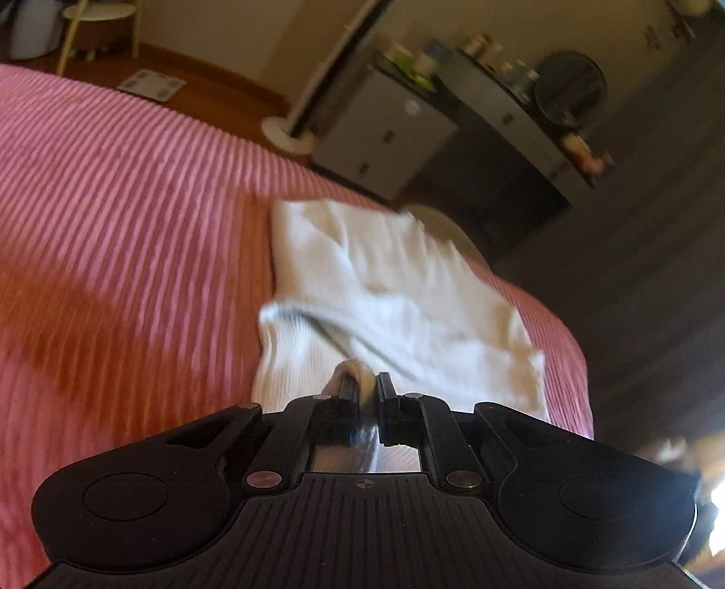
<question>which of the grey cabinet and point column 258, row 219 does the camera see from farther away</question>
<answer>The grey cabinet sits farther back.</answer>
<question>Guess how far the white ribbed garment at column 389, row 294 is from the lens. (in centimetres)</question>
<answer>37 cm or so.</answer>
<question>What's the 3D distance point column 555, row 314 to point column 517, row 206? (in centimetres)</question>
<answer>Around 72 cm, point to point.</answer>
<question>Identify the one closer to the camera: the pink ribbed bedspread at column 113, row 226 or point column 389, row 94.</question>
<answer>That's the pink ribbed bedspread at column 113, row 226.</answer>
<question>Guess how far point column 640, row 205 is from the lens. (in centimetres)</question>
<answer>Somewhere near 108 cm.</answer>
